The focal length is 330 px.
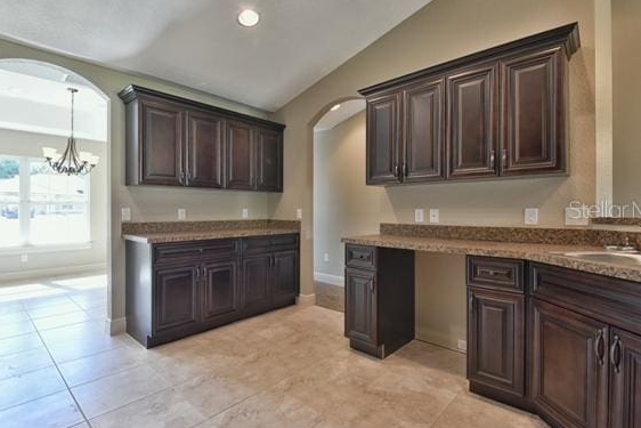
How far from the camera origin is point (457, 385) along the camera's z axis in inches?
95.5

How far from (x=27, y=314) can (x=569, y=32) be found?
5912mm

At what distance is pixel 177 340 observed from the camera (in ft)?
10.2

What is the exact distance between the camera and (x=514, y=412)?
2.11 metres

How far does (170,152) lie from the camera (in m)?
3.36

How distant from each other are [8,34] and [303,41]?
8.24 feet

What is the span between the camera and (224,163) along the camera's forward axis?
3864mm

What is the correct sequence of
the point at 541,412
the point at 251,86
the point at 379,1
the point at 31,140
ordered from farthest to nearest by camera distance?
the point at 31,140 → the point at 251,86 → the point at 379,1 → the point at 541,412

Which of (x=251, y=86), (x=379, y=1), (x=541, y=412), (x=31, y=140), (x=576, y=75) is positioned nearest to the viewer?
(x=541, y=412)

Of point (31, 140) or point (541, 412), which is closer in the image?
point (541, 412)

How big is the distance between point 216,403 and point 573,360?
2.10m

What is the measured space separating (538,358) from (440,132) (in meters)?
1.73

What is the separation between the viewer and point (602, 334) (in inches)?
63.2

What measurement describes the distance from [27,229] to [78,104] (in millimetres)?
2529

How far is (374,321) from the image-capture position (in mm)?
2815

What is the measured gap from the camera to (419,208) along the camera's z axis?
10.6 ft

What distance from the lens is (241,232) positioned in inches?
148

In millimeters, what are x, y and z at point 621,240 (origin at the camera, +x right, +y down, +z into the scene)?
(1960, 170, 2201)

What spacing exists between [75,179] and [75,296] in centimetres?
289

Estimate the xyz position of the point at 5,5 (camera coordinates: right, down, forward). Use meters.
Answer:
(-2.31, -1.53, 2.31)

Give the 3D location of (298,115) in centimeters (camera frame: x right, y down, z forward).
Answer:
(-31, -133, 441)

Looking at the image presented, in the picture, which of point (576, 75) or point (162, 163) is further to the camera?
point (162, 163)

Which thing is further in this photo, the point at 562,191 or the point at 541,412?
the point at 562,191
